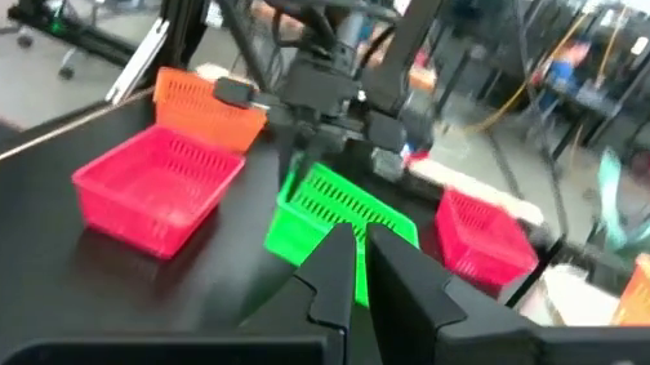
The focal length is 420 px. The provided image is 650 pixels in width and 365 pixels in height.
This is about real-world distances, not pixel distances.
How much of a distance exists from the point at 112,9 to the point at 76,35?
1.844m

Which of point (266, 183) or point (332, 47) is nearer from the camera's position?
point (332, 47)

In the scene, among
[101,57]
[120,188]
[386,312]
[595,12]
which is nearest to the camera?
[386,312]

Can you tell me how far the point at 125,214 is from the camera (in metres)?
0.361

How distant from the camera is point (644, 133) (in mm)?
3602

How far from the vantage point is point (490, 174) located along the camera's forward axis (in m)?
3.096

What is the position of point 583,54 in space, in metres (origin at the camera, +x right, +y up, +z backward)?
(2.186, 1.079, -3.479)

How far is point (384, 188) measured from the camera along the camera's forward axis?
65.5 cm

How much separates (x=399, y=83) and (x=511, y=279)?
1.096ft

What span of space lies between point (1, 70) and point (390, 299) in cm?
259.7

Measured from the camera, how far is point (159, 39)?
62.8 centimetres

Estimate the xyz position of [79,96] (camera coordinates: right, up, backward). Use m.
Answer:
(-1.241, 0.437, -2.113)

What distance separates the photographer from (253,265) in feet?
1.379

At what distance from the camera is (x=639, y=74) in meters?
3.442

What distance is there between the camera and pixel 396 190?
26.28 inches

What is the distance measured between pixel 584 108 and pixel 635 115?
0.498 meters

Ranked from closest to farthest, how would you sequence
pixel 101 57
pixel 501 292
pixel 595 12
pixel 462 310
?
1. pixel 462 310
2. pixel 501 292
3. pixel 101 57
4. pixel 595 12

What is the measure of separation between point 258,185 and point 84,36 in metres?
0.443

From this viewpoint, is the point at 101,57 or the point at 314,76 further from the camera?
the point at 101,57

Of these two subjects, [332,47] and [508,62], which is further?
[508,62]

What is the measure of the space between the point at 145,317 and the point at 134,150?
0.184 metres

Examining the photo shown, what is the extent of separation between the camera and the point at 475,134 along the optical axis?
3.625 metres

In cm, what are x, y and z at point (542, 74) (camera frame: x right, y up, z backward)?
(187.2, 93.4, -356.1)
